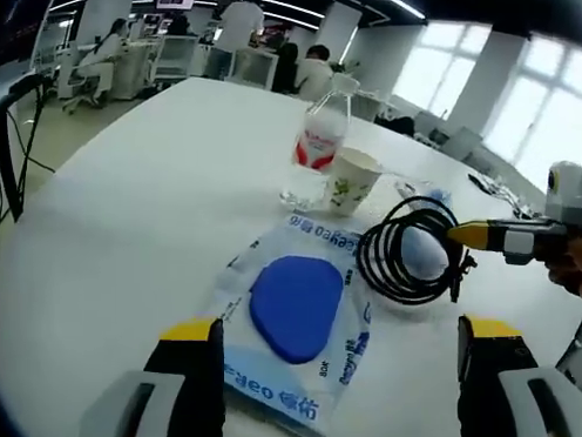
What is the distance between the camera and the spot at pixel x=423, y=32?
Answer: Roughly 3.12 metres
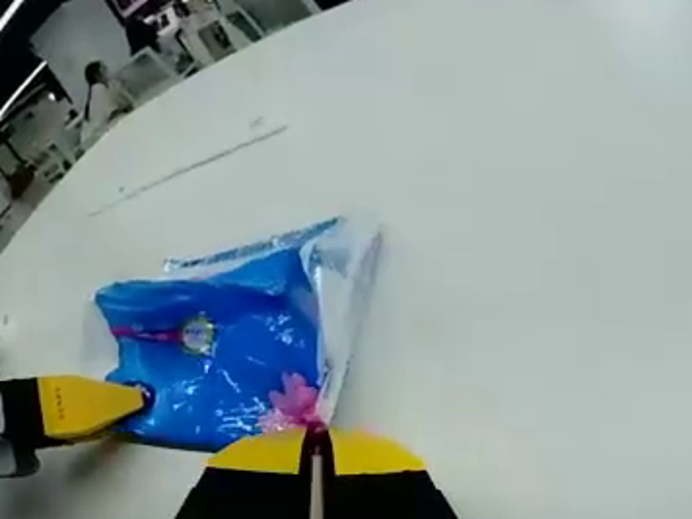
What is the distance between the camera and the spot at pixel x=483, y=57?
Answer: Roughly 0.28 metres
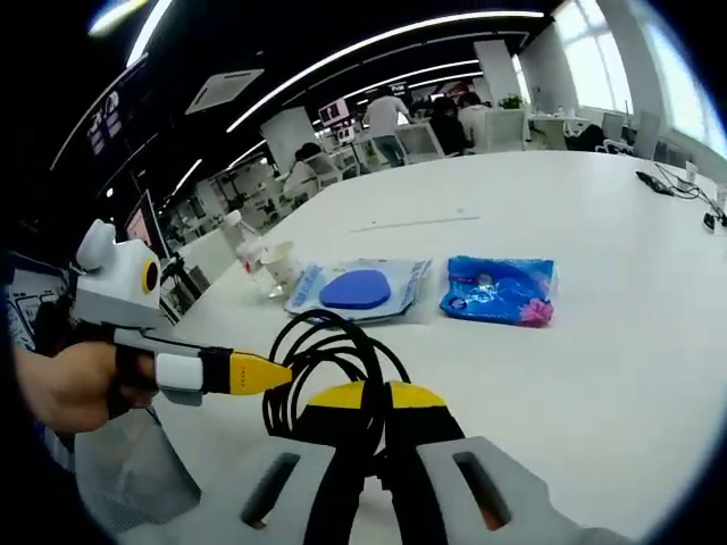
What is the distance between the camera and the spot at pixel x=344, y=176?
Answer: Roughly 2.98 metres
